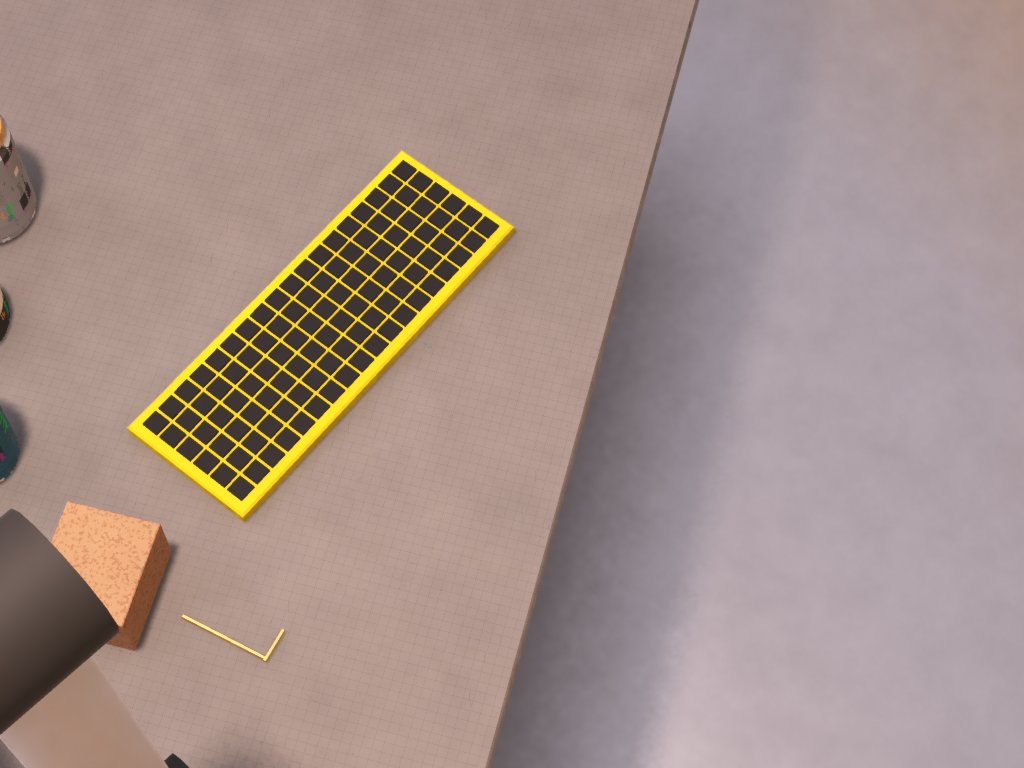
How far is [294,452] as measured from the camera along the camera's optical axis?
150.9cm

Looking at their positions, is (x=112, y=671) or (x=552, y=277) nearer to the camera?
(x=112, y=671)

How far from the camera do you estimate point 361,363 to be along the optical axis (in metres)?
1.545

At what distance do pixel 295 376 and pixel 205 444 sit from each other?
96 millimetres

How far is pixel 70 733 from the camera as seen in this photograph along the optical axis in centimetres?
100.4

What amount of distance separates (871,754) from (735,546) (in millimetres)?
286

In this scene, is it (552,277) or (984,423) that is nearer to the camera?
(552,277)

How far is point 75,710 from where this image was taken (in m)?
0.993

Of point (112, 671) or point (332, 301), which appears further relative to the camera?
point (332, 301)

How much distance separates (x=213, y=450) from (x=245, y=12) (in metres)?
0.468

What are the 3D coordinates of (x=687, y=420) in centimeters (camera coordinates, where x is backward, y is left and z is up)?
(-222.7, -21.5, -4.5)

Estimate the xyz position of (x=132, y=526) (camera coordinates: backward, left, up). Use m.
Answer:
(-1.428, 0.298, -0.112)

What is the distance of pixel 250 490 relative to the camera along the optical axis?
1.490 m

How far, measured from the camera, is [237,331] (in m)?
1.557

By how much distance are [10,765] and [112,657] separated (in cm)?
11.2

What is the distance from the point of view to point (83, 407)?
5.055 ft

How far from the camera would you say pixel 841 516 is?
7.128ft

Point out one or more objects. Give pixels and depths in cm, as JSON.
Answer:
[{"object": "hex key", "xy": [235, 642], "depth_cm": 144.5}]
